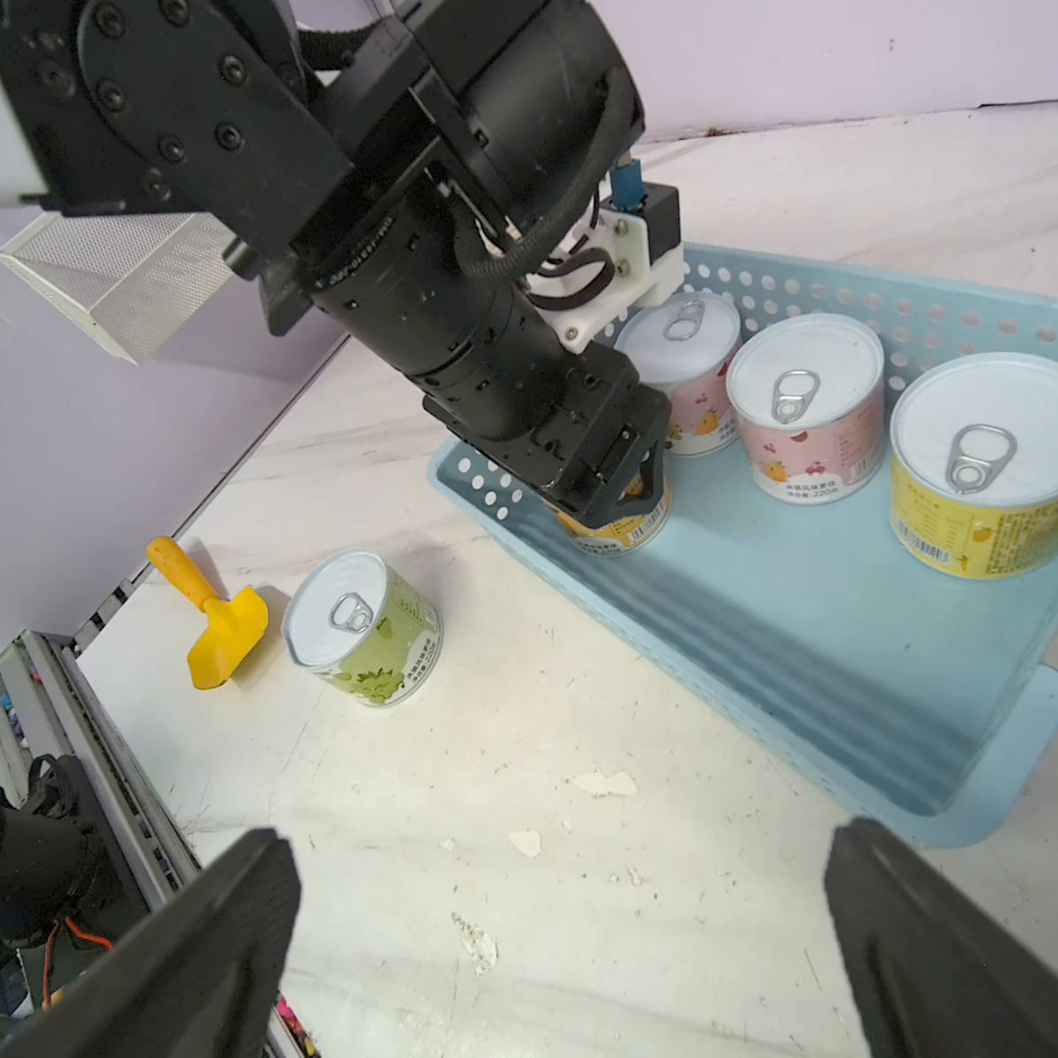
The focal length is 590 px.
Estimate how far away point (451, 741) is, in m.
0.346
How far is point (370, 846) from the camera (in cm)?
32.9
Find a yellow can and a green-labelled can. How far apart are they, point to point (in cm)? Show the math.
Yellow can: pixel (627, 541), depth ~ 35.0 cm
Green-labelled can: pixel (362, 629), depth ~ 33.7 cm
Offset across the image ~ 15.9 cm
Depth offset = 35.0 - 33.7 = 1.3 cm
Distance = sqrt(offset across the image**2 + depth offset**2) = sqrt(15.9**2 + 1.3**2) = 16.0 cm
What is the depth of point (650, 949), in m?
0.254
